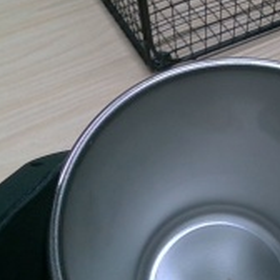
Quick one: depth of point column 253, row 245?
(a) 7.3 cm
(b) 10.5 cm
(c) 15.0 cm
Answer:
(b) 10.5 cm
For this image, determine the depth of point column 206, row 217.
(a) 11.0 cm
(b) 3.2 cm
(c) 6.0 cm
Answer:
(a) 11.0 cm
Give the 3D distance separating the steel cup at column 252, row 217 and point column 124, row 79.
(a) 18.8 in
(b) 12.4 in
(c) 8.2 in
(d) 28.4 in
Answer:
(c) 8.2 in
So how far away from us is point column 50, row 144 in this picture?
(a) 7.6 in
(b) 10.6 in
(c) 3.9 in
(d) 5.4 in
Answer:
(b) 10.6 in
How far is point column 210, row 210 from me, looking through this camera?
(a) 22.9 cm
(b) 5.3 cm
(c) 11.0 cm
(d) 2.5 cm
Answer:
(c) 11.0 cm
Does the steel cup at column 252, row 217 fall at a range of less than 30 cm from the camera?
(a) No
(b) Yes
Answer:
(b) Yes
